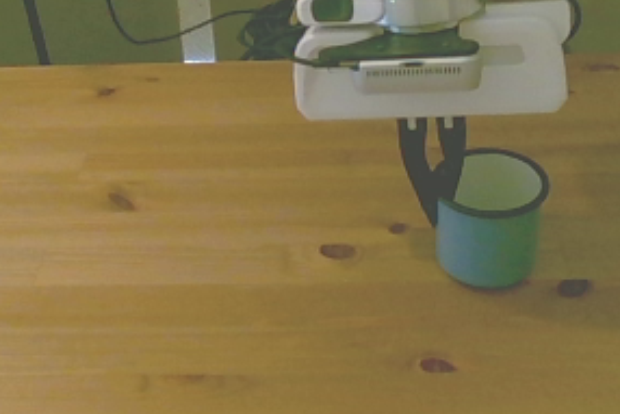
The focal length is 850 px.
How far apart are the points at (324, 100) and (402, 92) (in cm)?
6.0
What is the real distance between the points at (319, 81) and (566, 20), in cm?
18.2
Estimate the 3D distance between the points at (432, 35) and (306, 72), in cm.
10.0
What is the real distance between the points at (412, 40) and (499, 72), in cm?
6.7
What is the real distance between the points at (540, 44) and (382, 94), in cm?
11.8
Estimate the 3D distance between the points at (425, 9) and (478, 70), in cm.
6.7
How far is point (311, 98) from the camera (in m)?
0.649
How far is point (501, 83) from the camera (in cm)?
60.9
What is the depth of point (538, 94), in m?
0.606
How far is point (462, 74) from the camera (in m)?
0.613
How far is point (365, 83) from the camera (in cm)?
63.4
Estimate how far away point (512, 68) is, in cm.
60.3
